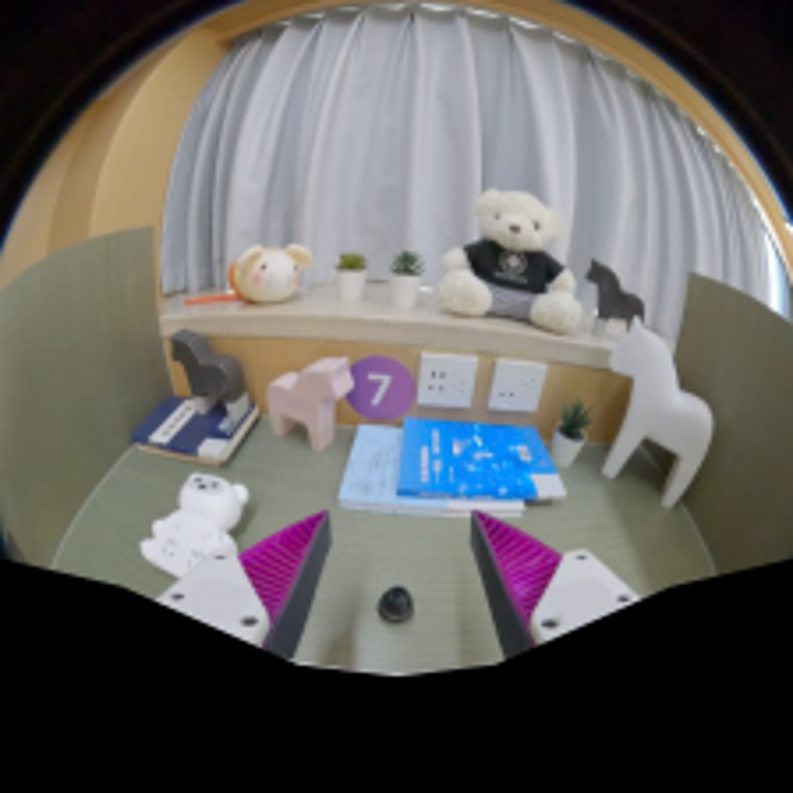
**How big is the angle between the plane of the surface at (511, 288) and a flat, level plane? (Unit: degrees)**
87°

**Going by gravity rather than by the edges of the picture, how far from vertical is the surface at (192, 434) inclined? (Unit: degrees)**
89°

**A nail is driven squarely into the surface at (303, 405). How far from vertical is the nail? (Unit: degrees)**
87°

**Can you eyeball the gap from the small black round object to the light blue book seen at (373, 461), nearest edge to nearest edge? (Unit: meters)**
0.141m

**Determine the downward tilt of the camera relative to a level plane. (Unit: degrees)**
28°

